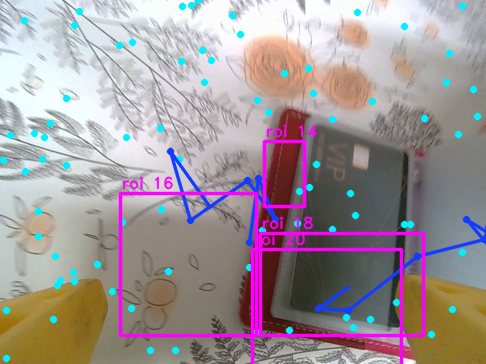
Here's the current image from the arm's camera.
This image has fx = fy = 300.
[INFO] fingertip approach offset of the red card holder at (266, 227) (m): 0.04
